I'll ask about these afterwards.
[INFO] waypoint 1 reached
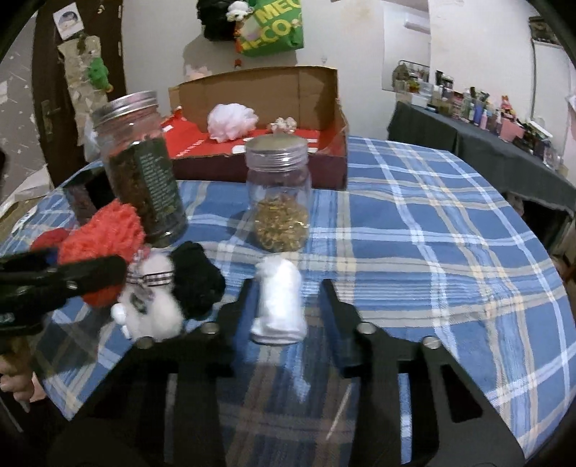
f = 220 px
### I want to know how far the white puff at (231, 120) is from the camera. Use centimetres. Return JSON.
{"estimate_cm": 35.6}

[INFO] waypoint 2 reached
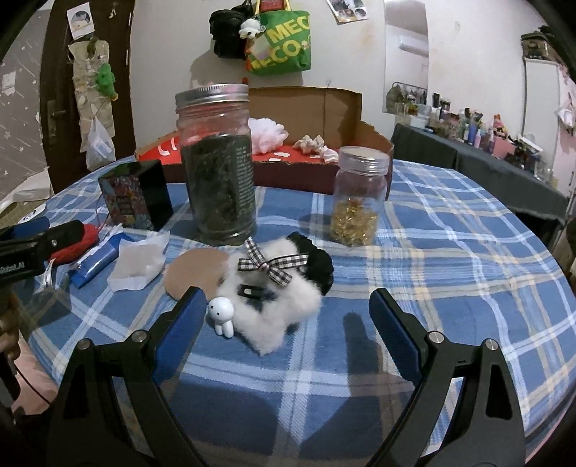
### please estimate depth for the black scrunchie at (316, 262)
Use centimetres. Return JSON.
{"estimate_cm": 12.0}

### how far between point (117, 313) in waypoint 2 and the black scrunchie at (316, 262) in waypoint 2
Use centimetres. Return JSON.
{"estimate_cm": 14.0}

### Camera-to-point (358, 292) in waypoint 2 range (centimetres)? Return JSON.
{"estimate_cm": 14.0}

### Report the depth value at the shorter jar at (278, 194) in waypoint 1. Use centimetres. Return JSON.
{"estimate_cm": 13.8}

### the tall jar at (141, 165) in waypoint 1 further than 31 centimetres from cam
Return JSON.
{"estimate": false}

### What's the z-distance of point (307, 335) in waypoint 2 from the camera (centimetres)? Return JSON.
{"estimate_cm": 11.3}

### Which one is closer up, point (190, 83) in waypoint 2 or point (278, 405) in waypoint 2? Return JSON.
{"estimate": "point (278, 405) in waypoint 2"}

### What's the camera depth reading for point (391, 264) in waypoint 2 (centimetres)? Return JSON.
{"estimate_cm": 15.7}

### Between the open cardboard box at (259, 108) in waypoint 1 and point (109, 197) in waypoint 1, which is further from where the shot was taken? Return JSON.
{"estimate": "open cardboard box at (259, 108) in waypoint 1"}

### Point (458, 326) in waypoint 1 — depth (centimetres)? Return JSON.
{"estimate_cm": 9.8}

